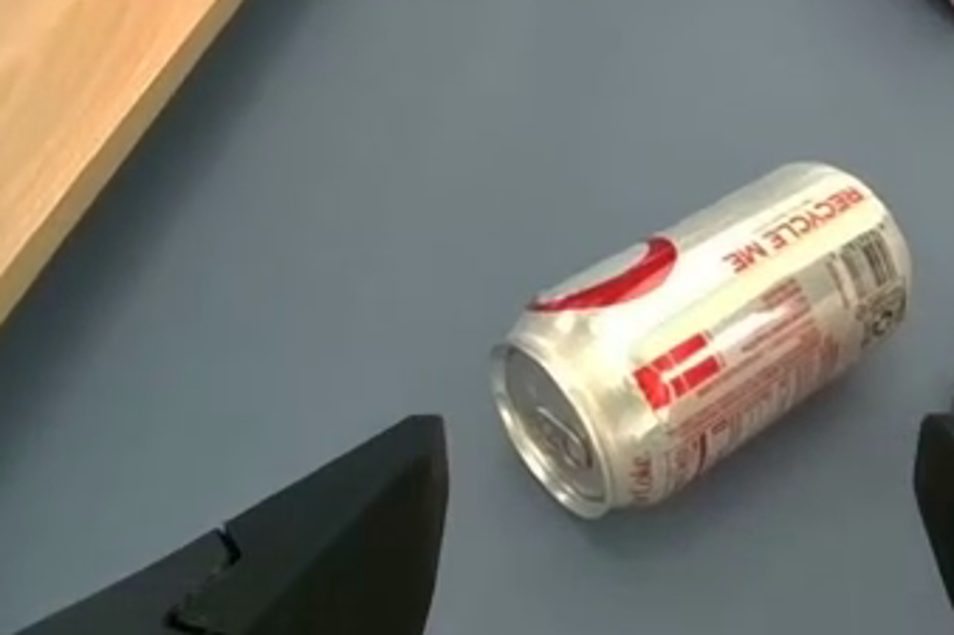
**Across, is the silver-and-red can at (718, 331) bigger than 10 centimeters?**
no

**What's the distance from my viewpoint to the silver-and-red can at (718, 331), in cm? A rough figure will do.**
The depth is 24 centimeters.

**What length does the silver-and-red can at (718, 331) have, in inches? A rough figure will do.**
My estimate is 5 inches.

